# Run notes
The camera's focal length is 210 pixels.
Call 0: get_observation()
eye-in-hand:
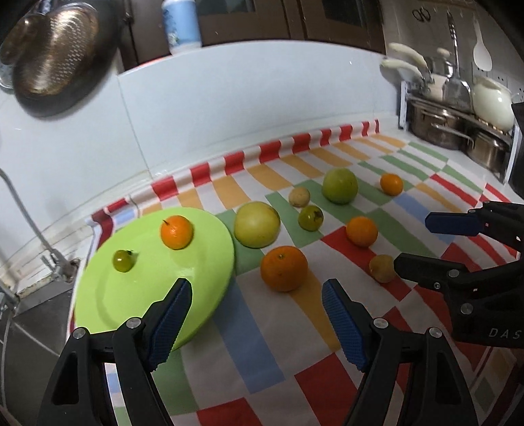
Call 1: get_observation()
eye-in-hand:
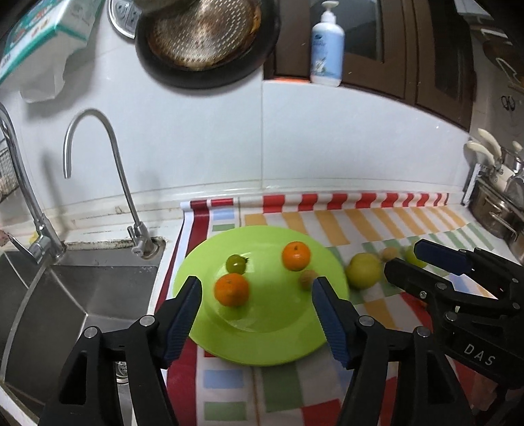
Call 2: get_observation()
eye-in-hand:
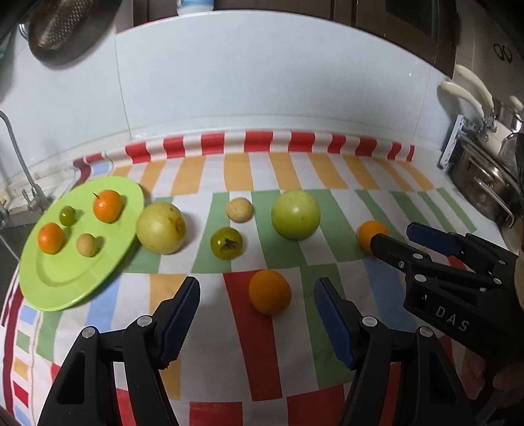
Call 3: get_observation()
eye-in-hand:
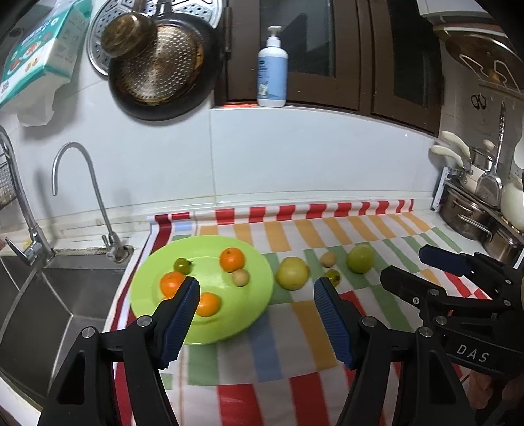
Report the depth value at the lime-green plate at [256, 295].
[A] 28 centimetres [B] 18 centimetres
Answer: [A] 28 centimetres
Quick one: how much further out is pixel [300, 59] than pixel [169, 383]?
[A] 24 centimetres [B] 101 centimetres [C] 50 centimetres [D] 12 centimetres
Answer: [A] 24 centimetres
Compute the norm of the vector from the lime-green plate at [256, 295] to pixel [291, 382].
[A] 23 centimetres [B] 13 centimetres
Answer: [B] 13 centimetres
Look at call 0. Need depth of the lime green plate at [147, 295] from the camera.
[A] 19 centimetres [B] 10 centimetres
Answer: [A] 19 centimetres
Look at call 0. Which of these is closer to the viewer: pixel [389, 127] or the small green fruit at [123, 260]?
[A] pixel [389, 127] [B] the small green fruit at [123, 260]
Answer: [B] the small green fruit at [123, 260]
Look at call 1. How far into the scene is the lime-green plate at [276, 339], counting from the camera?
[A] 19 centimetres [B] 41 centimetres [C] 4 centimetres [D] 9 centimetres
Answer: [A] 19 centimetres
